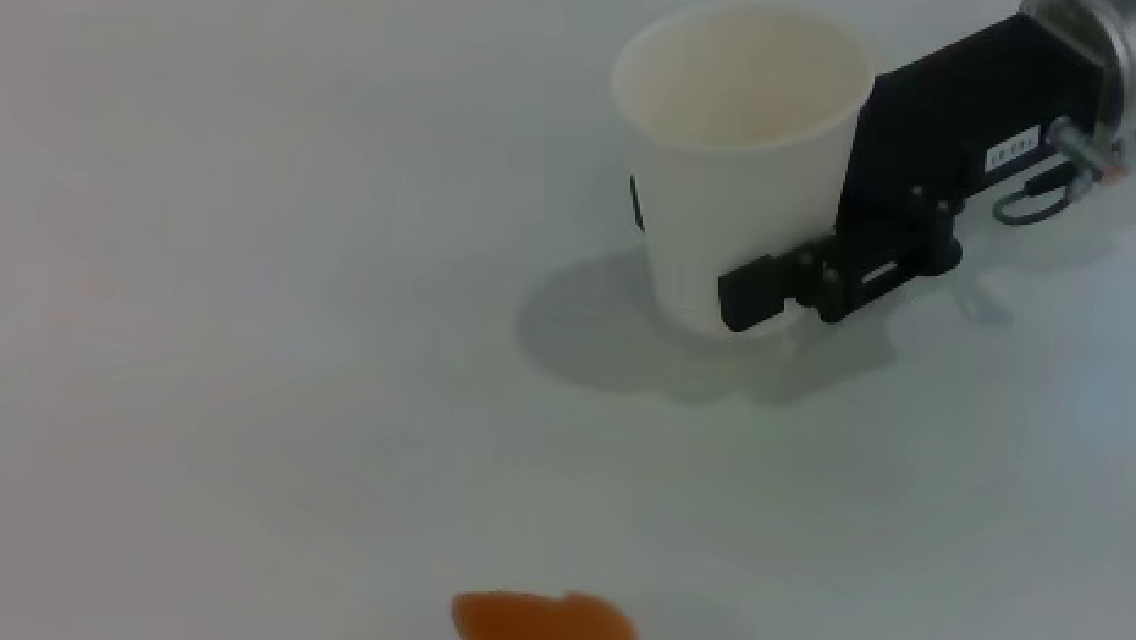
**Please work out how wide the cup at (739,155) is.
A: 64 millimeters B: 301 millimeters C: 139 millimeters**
A

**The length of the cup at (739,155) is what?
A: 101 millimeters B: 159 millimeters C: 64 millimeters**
A

